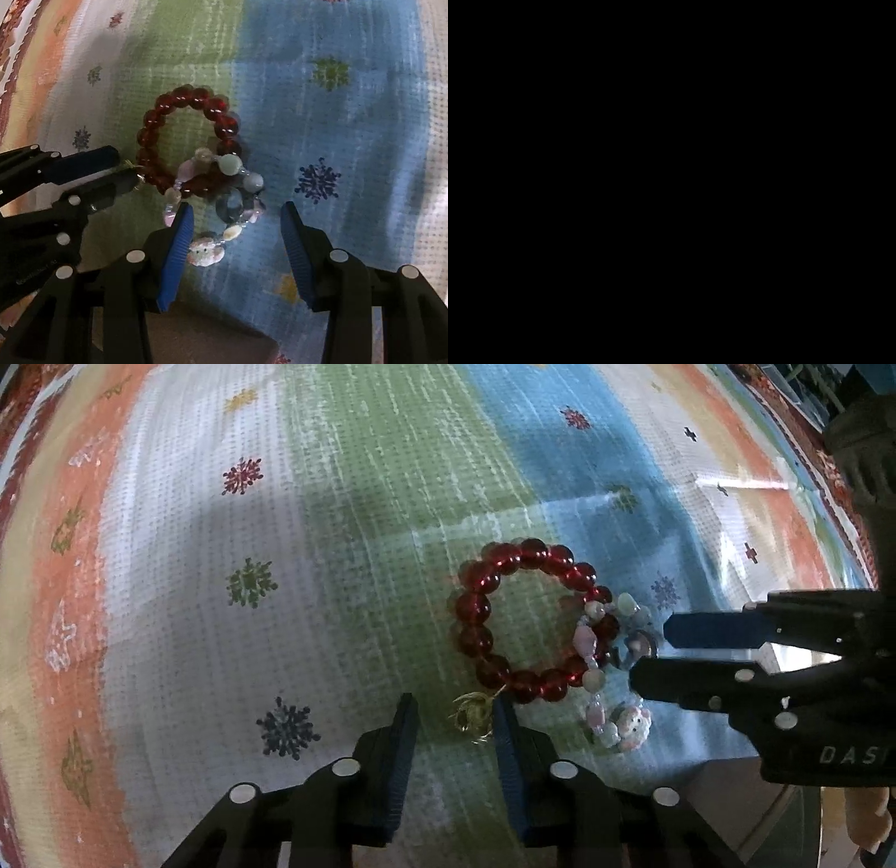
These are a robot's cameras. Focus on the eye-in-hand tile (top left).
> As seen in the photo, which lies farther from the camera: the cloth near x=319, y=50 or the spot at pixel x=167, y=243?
the cloth near x=319, y=50
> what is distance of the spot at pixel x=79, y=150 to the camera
19.1 cm
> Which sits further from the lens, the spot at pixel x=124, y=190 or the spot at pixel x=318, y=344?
the spot at pixel x=124, y=190
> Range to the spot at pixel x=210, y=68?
14.3 cm
